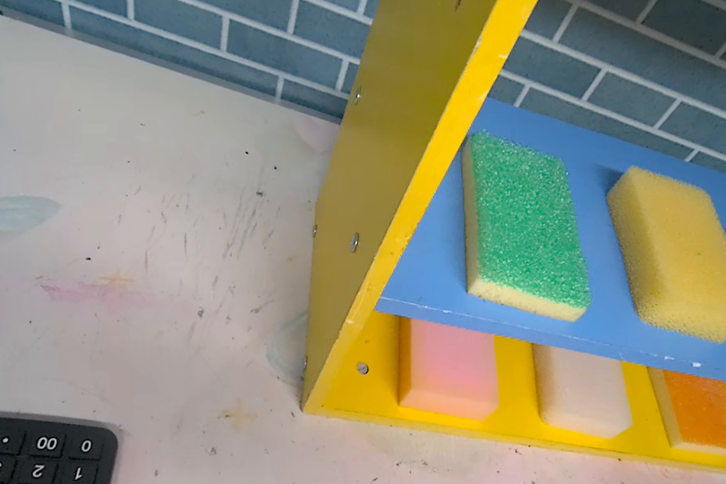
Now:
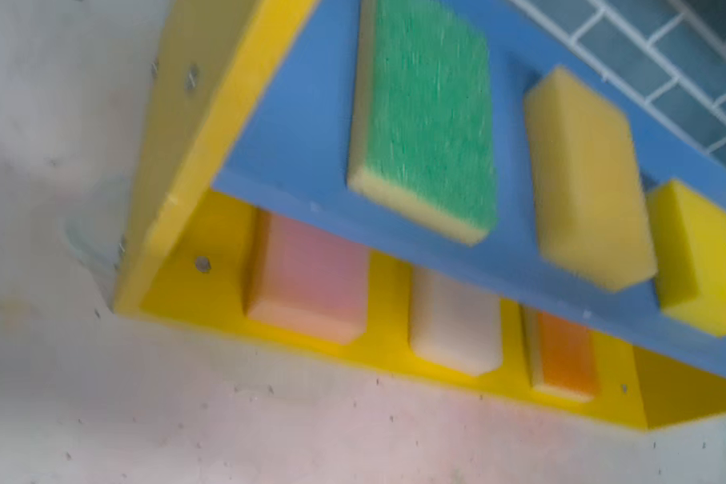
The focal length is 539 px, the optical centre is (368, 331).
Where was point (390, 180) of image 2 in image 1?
[499, 283]
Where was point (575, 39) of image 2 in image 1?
[657, 127]
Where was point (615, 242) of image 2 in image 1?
[709, 298]
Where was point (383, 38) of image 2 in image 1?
[480, 183]
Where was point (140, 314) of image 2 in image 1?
[323, 411]
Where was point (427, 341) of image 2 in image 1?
[556, 410]
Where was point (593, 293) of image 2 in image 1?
[699, 345]
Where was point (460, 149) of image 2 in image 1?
[551, 249]
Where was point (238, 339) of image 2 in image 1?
[396, 424]
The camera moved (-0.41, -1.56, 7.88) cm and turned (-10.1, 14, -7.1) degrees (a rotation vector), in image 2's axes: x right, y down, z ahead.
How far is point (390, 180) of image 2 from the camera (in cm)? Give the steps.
Same point in image 1: (499, 283)
Lens distortion: small, but non-square pixels can throw off triangulation
Depth by eye ≈ 21.8 cm
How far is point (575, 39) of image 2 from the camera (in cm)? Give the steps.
Same point in image 1: (657, 127)
Lens distortion: small, but non-square pixels can throw off triangulation
Depth by eye ≈ 52.8 cm
